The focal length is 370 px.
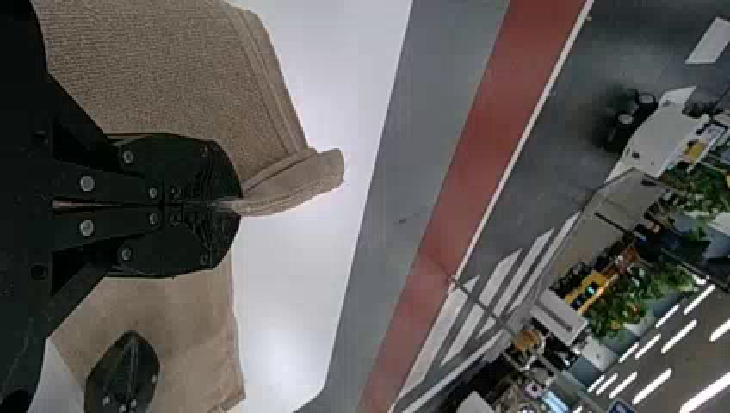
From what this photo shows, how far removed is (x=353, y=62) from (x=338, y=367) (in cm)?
310.7

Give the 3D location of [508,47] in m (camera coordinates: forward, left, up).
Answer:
(2.053, -0.795, 0.875)

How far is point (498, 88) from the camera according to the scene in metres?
2.224

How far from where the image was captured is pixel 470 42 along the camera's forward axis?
1.812 m

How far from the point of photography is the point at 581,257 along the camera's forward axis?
8412 mm

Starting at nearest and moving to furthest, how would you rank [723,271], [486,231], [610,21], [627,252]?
[610,21] < [486,231] < [723,271] < [627,252]

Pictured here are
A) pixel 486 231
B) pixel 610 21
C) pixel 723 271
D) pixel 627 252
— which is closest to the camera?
pixel 610 21

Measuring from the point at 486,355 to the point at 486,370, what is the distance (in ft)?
3.727

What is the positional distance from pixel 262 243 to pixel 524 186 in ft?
11.478

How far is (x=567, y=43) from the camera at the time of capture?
247.4 cm

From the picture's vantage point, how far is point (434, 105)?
1914 mm

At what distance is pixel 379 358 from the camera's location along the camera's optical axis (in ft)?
12.011

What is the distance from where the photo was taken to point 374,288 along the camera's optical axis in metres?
2.687

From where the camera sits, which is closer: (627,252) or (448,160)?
(448,160)

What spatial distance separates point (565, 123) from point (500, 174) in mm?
931

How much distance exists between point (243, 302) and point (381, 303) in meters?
2.515

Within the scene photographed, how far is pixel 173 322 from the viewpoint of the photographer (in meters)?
0.427

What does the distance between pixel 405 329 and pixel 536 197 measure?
6.472 feet

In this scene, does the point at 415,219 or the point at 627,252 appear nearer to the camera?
the point at 415,219

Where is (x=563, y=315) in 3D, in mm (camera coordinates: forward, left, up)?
(6805, -3650, -2039)

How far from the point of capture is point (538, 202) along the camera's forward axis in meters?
4.157

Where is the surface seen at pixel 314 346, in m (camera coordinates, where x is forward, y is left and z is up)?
(0.725, 0.099, -0.277)
